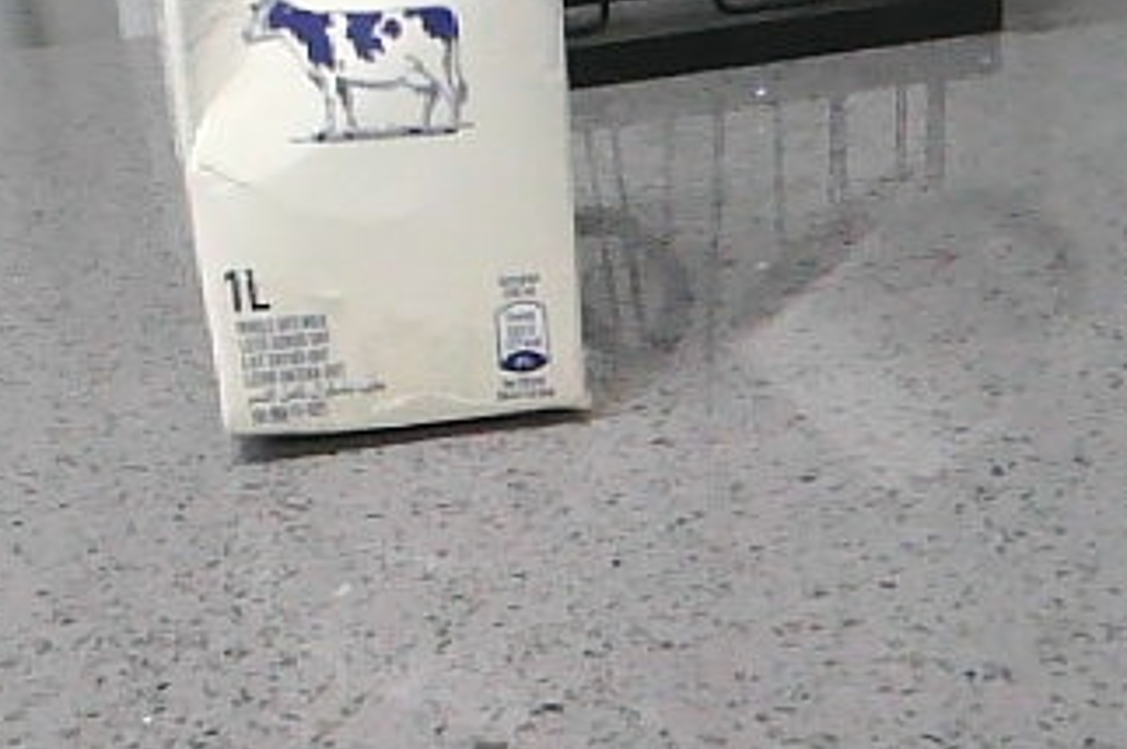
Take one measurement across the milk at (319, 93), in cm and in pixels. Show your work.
Real size ≈ 7.3 cm
Edges: (167, 101), (566, 82)
Size in pixels = sqrt((566 - 167)^2 + (101 - 82)^2) = 399 px
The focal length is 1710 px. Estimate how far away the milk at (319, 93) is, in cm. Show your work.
Depth = focal length * real size / size in pixels = 1710 * 7.3 / 399 = 31.3 cm
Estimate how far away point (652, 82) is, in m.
0.580
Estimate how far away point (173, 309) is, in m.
0.435
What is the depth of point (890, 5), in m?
0.579
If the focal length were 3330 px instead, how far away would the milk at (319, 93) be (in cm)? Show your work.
Depth = focal length * real size / size in pixels = 3330 * 7.3 / 399 = 60.9 cm
